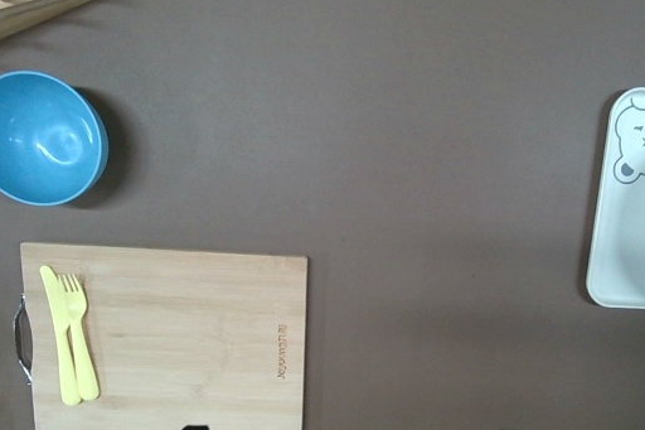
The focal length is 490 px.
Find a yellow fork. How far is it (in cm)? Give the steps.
Pixel: (74, 295)
Endpoints: (70, 273), (91, 399)
Size in pixels = √((91 − 70)² + (399 − 273)²) = 128 px
Real size ≈ 15.5 cm
Distance from the camera = focal length × real size ÷ size in pixels = 490 × 15.5 ÷ 128 = 59.3 cm
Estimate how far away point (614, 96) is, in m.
0.577
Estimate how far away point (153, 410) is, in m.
0.603
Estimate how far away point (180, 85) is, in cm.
54.6
